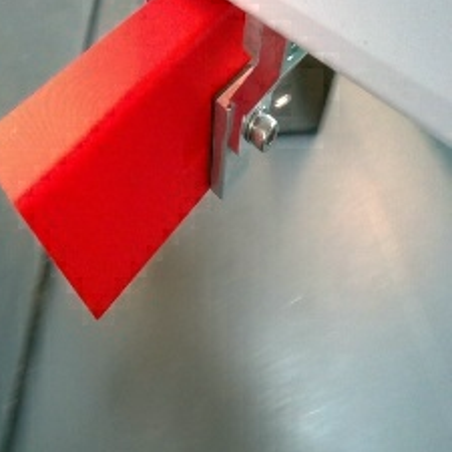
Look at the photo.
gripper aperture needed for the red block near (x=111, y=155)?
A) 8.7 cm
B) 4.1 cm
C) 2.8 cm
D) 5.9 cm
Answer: A)
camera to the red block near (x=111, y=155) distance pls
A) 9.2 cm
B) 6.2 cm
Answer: A)
